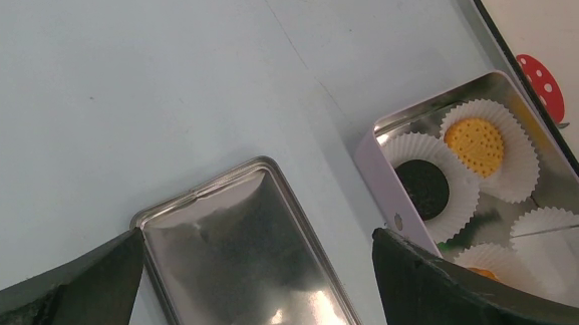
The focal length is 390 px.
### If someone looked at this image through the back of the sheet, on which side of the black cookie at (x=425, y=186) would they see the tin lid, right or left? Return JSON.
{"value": "right"}

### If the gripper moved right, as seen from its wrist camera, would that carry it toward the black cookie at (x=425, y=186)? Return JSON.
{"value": "yes"}

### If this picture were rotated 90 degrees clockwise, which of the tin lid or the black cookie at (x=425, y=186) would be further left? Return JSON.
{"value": "the tin lid"}

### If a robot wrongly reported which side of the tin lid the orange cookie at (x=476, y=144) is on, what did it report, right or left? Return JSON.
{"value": "left"}

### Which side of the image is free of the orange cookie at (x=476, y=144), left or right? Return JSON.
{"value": "left"}

